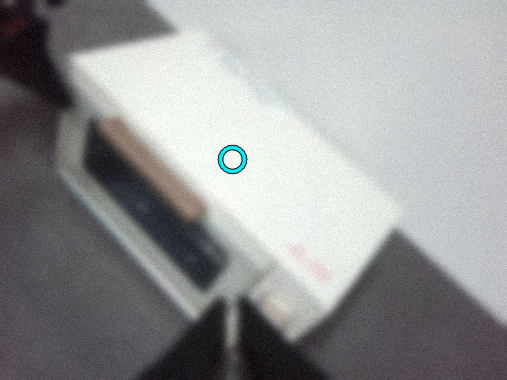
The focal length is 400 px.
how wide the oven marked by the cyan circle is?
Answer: 36.5 centimeters
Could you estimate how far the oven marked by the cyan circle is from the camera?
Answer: 41.5 centimeters
